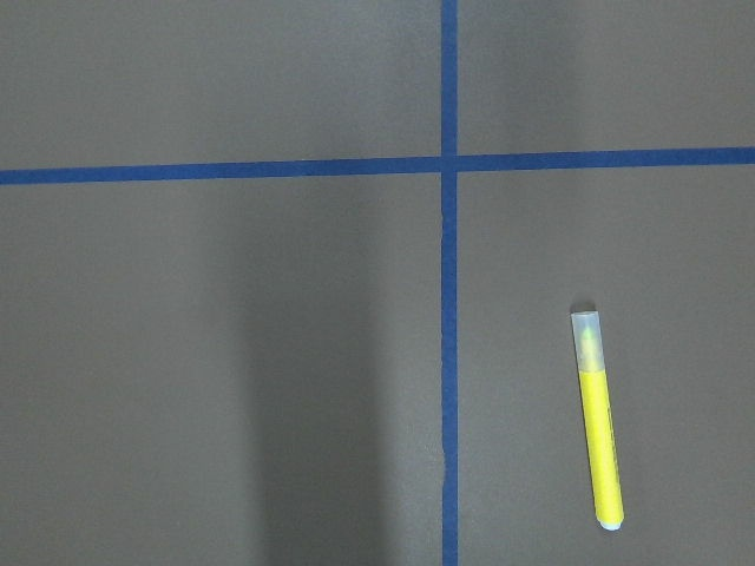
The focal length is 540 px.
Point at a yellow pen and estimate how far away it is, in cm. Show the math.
Position in the image: (585, 323)
Opposite edges: (584, 313), (611, 529)
Size in the image = sqrt((611 - 584)^2 + (529 - 313)^2) = 218 px
Physical size: about 13.4 cm
Distance from the camera = focal length * physical size / size in the image = 540 * 13.4 / 218 = 33.2 cm
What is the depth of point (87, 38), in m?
0.365
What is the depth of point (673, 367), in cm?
33.5
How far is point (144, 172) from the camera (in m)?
0.365
